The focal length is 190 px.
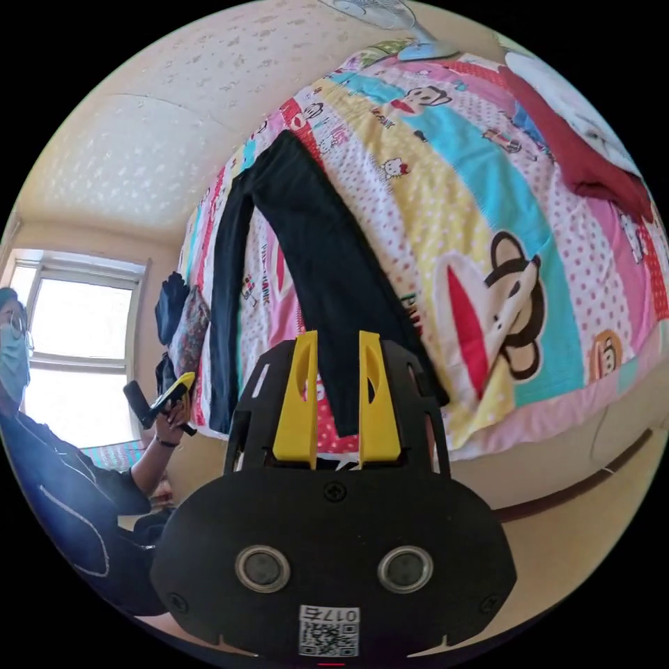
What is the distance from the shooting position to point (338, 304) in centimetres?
24.4

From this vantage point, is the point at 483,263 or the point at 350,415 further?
the point at 350,415

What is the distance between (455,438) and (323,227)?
1.053 ft

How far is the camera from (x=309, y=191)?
0.978 feet

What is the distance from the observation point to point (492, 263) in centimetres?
14.3

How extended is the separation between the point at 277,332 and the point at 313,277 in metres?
0.11

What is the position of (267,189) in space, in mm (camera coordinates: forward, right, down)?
(384, -168, -377)

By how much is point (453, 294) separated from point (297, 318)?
218 mm

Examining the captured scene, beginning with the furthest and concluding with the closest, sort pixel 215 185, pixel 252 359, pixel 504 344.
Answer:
pixel 215 185 > pixel 252 359 > pixel 504 344

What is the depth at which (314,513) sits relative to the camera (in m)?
0.04

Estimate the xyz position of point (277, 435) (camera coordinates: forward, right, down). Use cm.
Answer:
(6.4, -2.1, 3.4)

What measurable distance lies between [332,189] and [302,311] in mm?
222

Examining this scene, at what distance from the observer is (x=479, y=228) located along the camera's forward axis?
0.489ft

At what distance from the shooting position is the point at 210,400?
470mm

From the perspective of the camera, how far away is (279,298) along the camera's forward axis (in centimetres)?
32.5

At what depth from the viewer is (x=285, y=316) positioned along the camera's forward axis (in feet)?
1.04

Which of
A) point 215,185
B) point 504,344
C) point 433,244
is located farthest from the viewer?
point 215,185

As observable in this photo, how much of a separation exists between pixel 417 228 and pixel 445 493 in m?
0.25

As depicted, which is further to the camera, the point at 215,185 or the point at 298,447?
the point at 215,185

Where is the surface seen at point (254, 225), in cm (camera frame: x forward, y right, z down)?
(42.6, -20.9, -29.7)

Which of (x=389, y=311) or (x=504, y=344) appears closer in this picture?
(x=504, y=344)

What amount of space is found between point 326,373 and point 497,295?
21.0 cm

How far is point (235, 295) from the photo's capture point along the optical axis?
0.42 m
